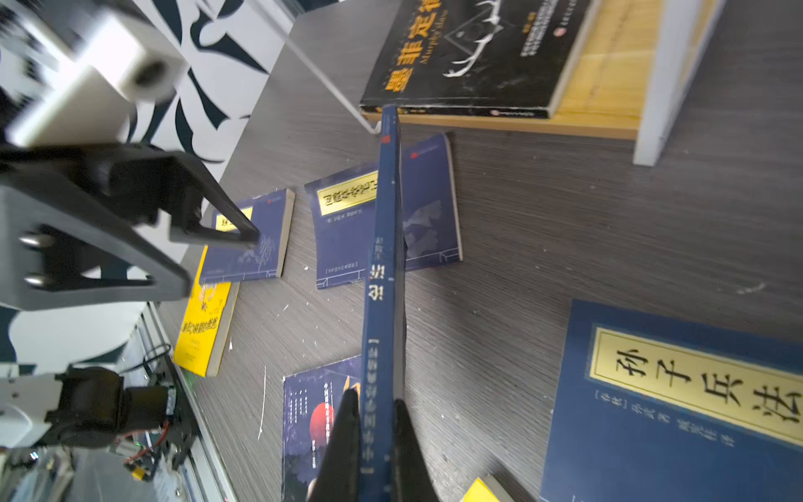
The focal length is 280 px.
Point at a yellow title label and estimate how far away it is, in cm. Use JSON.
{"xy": [625, 367], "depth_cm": 17.2}
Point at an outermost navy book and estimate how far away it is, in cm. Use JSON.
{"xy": [676, 419], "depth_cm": 15.5}
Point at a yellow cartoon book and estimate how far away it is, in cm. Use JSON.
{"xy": [213, 298], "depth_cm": 47.5}
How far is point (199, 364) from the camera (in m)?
0.433
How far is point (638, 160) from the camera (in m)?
0.202
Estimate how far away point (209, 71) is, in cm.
62.1
